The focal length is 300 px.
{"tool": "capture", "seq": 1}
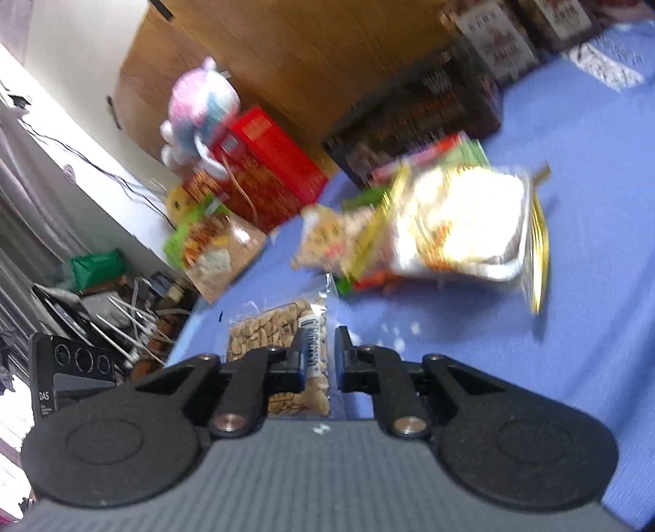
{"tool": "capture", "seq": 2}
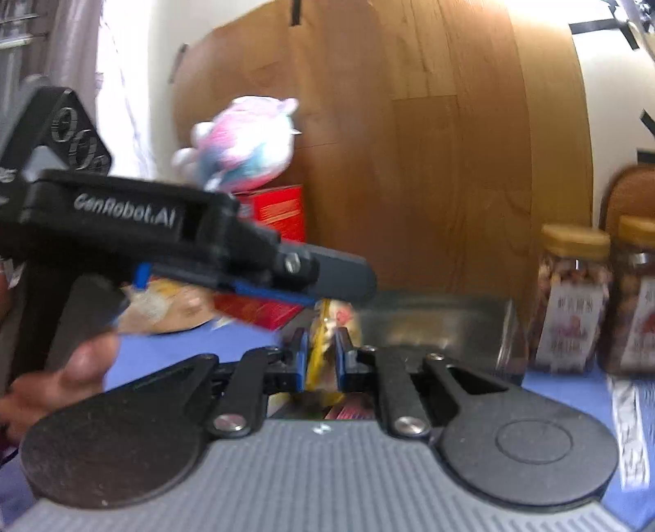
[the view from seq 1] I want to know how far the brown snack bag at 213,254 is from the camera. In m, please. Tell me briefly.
Somewhere near 0.522m.

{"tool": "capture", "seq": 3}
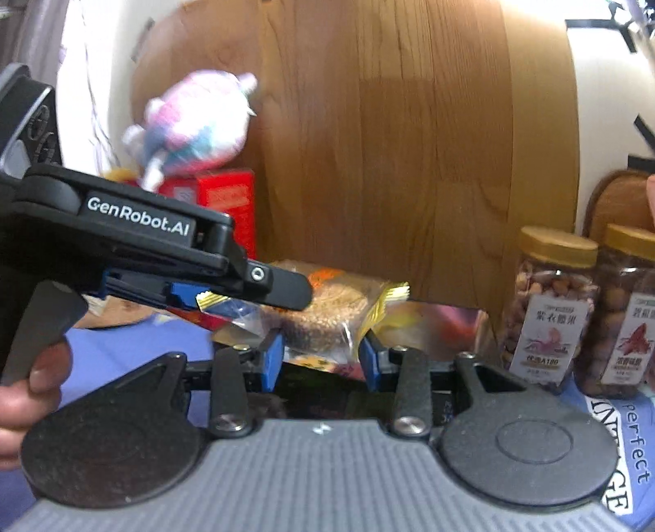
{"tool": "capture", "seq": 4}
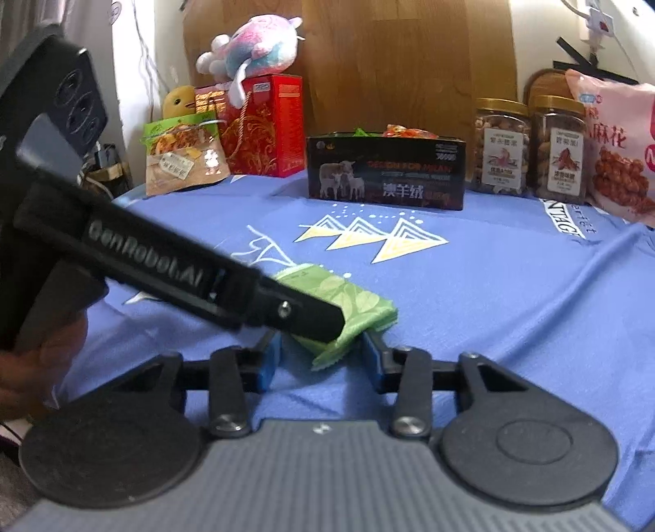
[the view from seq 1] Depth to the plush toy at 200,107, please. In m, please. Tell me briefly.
I'd say 0.399m.

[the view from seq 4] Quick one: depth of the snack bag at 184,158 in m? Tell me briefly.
I'd estimate 0.490m.

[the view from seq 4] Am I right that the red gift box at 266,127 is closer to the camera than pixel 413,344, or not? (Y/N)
N.

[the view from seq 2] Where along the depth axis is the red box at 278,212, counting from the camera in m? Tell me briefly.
The depth is 0.397m.

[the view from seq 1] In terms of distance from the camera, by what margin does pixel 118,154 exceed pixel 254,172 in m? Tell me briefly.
Pixel 118,154 sits 0.221m further back.

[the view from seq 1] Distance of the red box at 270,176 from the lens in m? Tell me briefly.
The depth is 0.469m.

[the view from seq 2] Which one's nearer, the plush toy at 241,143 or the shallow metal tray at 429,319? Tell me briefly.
Closer: the shallow metal tray

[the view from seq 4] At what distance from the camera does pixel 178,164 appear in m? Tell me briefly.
About 0.487m.

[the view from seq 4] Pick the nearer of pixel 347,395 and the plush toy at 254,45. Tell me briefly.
That would be pixel 347,395.

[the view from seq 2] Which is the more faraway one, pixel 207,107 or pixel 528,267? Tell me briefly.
It's pixel 207,107.

